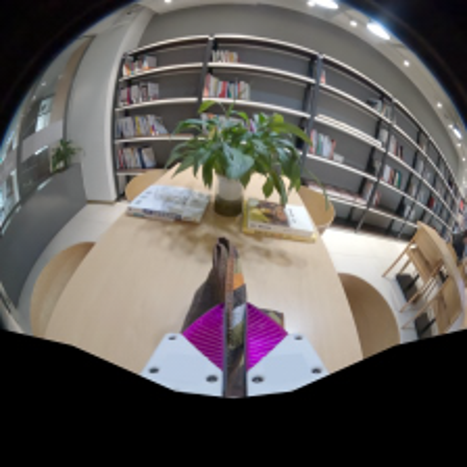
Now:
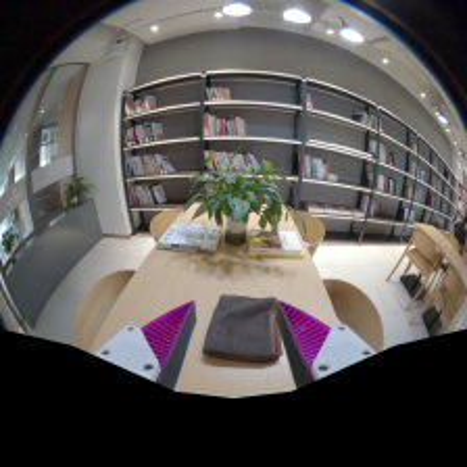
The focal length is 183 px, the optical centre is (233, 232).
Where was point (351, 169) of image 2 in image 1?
[358, 154]
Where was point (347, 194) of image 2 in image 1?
[350, 179]
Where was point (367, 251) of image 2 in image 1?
[365, 241]
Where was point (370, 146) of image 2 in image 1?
[380, 135]
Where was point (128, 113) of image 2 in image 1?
[124, 74]
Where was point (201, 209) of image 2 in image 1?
[185, 163]
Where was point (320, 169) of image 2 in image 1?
[325, 147]
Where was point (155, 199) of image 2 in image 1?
[143, 162]
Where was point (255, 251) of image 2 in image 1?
[253, 226]
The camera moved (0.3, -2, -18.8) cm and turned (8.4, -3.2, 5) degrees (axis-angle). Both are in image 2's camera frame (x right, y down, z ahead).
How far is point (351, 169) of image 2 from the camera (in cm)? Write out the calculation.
In image 1: (358, 154)
Lens distortion: too large to triangulate
Estimated depth ~ 198.0 cm
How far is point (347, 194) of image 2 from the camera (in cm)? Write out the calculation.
In image 1: (350, 179)
Lens distortion: too large to triangulate
Estimated depth ~ 217.7 cm
